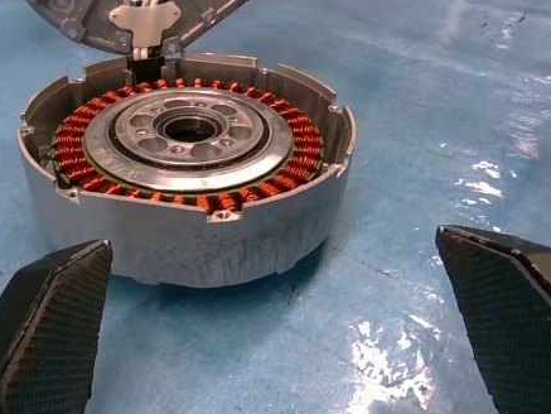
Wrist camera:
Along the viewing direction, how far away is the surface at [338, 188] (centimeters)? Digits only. 12.4
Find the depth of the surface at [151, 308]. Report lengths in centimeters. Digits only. 12.1
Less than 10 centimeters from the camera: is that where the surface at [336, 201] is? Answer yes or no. No
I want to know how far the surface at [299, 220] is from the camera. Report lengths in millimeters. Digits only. 115
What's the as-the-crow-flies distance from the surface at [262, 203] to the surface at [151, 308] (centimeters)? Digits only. 4.0
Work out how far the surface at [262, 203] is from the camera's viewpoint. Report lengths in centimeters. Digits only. 10.6
